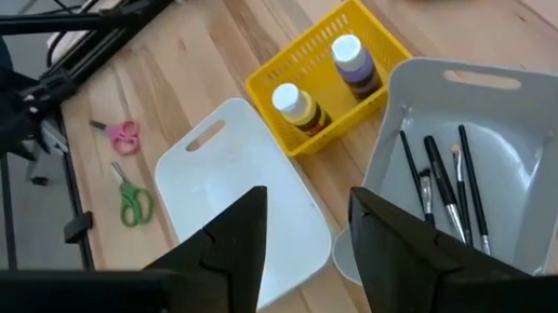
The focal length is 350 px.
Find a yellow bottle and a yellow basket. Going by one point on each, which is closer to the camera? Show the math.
Yellow bottle: pixel (305, 116), depth ~ 33.9 cm
Yellow basket: pixel (303, 67), depth ~ 42.0 cm
Depths: 33.9 < 42.0
Closer: yellow bottle
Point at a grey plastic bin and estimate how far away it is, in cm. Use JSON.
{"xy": [519, 108], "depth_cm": 30.3}
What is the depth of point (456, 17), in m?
0.378
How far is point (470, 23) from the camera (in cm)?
37.1
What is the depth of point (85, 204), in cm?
55.2
